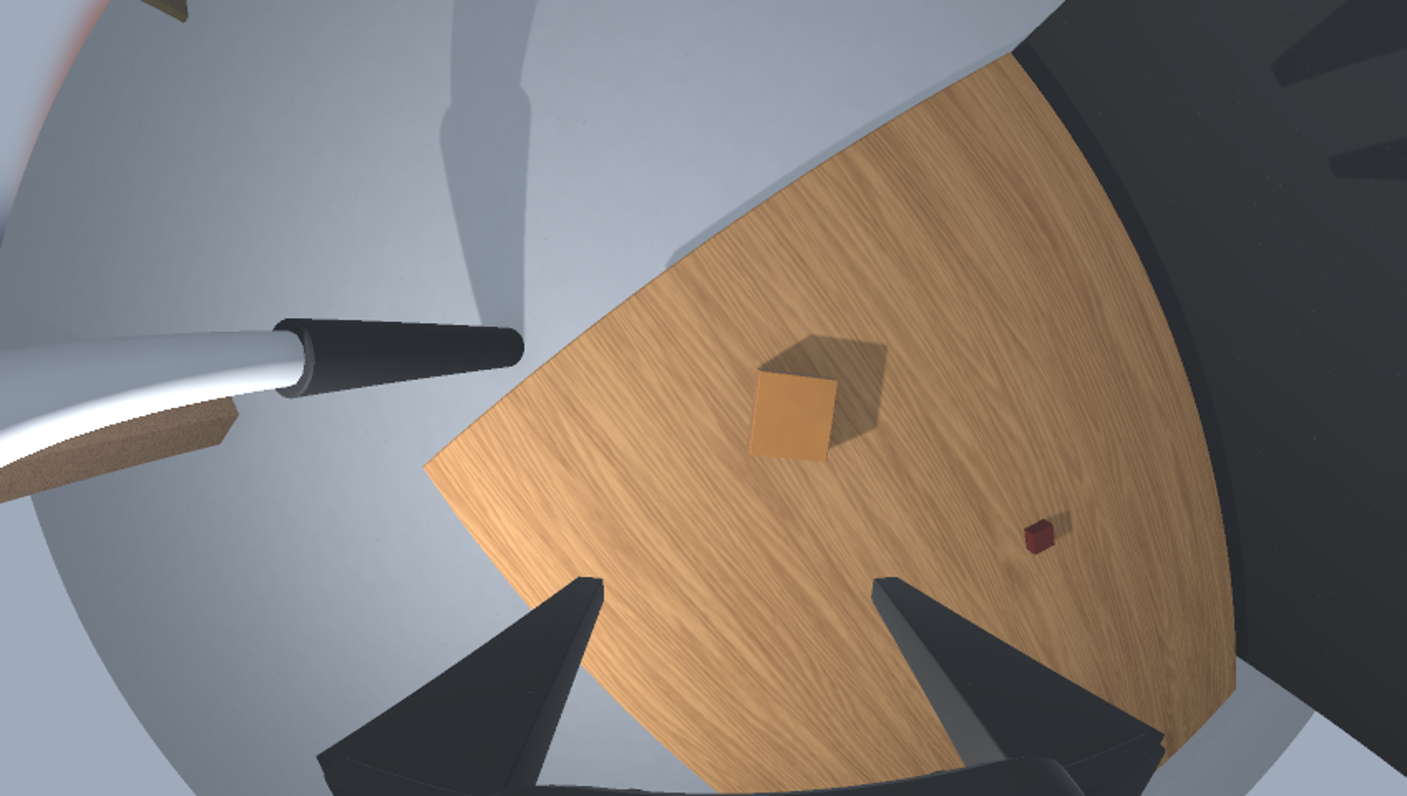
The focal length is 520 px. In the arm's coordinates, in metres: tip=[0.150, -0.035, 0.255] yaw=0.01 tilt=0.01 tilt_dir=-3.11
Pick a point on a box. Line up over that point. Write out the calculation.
Box: pixel (792, 415)
Where the gripper would land: (723, 419)
Error right in the image ≈ 0.056 m
Error up in the image ≈ 0.010 m
Image right, in the arm's axes = (cos(yaw), sin(yaw)) = (cos(0.01), sin(0.01)) = (1.000, 0.010)
Image up, in the arm's axes = (-sin(yaw), cos(yaw)) = (-0.010, 1.000)
Move = error right × image right + error up × image up = 0.056 × (1.000, 0.010) + 0.010 × (-0.010, 1.000) = (0.056, 0.011) m
New position = tip + move = (0.150, -0.035) + (0.056, 0.011) = (0.206, -0.024) m
Distance to move = √(0.056² + 0.011²) = 0.057 m
Lined up before the move (within 0.02 m)? 0.057 ≥ 0.02, so no
